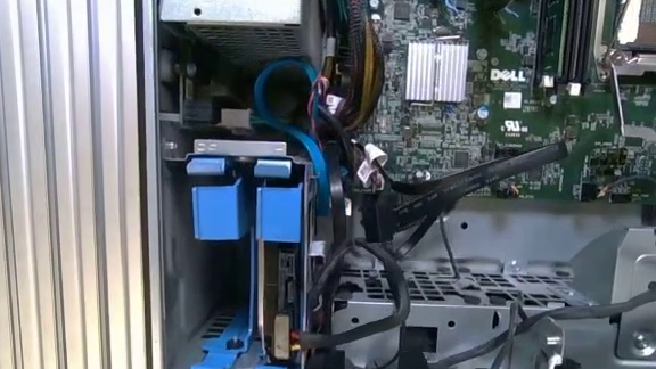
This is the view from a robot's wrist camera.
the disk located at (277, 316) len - 2.3 in.
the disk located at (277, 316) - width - 0.7 in.
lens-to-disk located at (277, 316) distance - 9.0 in.
